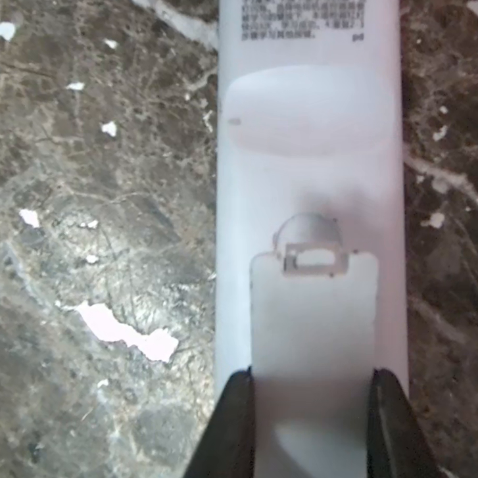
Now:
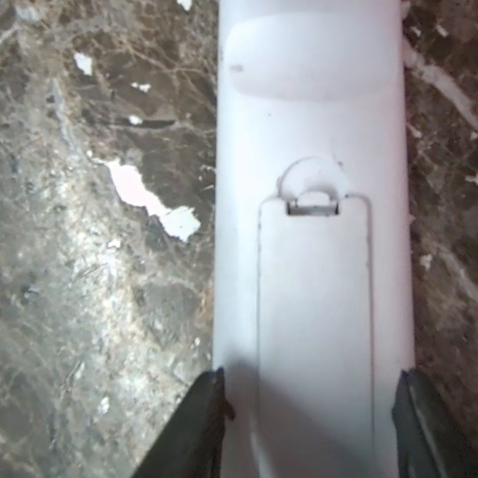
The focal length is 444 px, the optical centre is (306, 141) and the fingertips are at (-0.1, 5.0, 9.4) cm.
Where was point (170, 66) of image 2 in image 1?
[111, 196]
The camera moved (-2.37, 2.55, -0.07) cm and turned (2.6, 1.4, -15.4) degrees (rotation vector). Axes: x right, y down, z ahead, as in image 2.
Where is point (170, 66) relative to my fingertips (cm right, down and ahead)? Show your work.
Match in image 1: (111, 196)
Lens distortion: small, but non-square pixels can throw off triangulation
Estimated depth ≈ 13.0 cm
Right of the camera = (x − centre x) × depth ÷ focal length = (170 − 306) × 13.0 ÷ 444 = -4.0 cm
Down from the camera = (y − centre y) × depth ÷ focal length = (66 − 141) × 13.0 ÷ 444 = -2.2 cm
Offset = (right, down, depth) − fingertips = (-4.0, -2.2, 13.0) − (-0.1, 5.0, 9.4) = (-3.9, -7.2, 3.6) cm
Between the fingers? no
